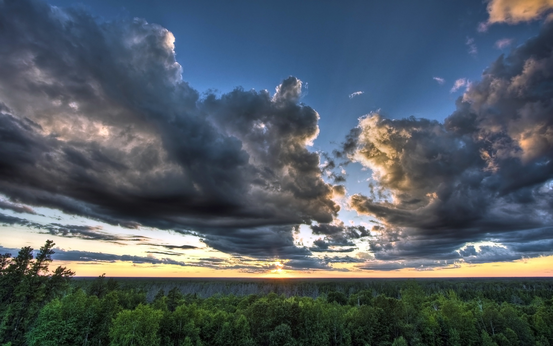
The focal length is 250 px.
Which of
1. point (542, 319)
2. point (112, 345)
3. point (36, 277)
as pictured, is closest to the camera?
point (112, 345)

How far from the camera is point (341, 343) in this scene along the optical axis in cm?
6956

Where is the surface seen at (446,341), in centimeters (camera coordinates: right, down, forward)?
(4936, 4894, 7244)

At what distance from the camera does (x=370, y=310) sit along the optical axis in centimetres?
7525

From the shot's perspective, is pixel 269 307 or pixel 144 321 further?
pixel 269 307

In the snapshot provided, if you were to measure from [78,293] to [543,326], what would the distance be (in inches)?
5208

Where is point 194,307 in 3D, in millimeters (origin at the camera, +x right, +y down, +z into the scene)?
(-23614, 38803, 71688)

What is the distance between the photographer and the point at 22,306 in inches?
2319

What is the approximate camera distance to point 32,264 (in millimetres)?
65062

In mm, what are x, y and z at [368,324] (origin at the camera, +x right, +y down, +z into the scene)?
(26966, 44407, 73125)

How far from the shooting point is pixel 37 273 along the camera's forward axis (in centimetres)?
6456

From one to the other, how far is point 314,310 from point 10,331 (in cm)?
7490

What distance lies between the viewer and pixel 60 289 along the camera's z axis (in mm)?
68938

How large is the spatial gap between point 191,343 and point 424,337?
2549 inches

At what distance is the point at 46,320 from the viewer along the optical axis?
55.5 meters

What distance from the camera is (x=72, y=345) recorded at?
190 feet

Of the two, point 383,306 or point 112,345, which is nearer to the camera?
point 112,345

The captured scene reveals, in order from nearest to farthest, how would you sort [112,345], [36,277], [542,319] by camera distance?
[112,345], [36,277], [542,319]

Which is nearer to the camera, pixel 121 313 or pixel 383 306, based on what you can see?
pixel 121 313

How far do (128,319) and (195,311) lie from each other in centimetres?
1901

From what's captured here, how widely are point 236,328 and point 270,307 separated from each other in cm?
1213

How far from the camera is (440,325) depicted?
74.9 metres

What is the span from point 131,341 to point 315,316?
160 feet
